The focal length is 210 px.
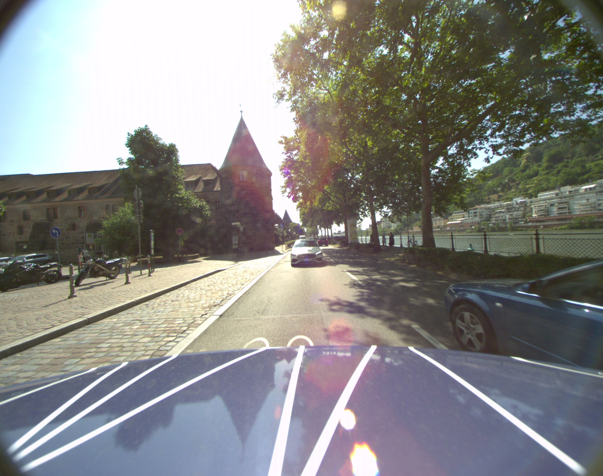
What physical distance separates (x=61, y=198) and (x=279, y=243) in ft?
125

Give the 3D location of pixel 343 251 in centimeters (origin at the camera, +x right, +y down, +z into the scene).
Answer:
(436, 115, 2245)

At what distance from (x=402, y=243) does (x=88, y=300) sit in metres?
22.1

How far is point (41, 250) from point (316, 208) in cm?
4823

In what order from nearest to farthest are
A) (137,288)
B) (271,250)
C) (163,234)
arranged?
(137,288), (163,234), (271,250)

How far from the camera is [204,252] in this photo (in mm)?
26190

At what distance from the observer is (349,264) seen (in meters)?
11.6

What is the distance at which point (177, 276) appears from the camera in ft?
30.9

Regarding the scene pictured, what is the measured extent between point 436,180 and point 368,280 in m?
12.9

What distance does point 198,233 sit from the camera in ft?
88.9

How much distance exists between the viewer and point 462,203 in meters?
19.2

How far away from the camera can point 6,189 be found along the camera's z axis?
120 feet

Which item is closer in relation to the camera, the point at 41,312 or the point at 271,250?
the point at 41,312

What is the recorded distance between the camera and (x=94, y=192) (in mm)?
33650

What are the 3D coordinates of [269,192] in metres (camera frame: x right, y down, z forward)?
(-4.89, -7.06, 31.07)

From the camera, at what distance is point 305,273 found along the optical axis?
32.1 feet

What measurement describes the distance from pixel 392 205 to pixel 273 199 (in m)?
17.0

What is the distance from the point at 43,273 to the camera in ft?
30.3

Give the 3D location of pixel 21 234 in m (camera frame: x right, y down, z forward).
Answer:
(-43.53, -0.92, 32.76)

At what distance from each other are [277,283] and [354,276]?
121 inches

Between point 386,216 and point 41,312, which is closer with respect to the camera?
point 41,312

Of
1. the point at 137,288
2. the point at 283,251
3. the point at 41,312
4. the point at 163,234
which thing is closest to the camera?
the point at 41,312

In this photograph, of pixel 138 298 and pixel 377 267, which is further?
pixel 377 267
